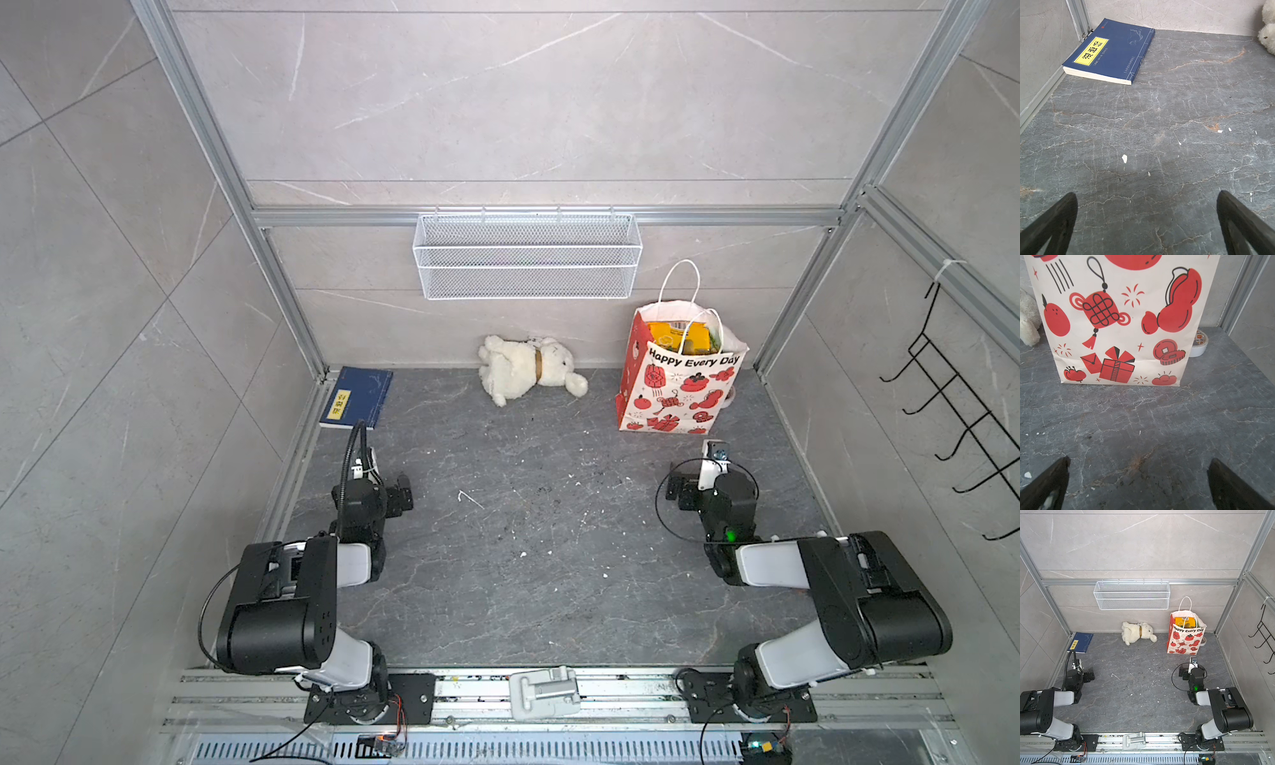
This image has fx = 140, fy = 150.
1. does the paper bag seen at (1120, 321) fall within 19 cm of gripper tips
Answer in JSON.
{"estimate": true}
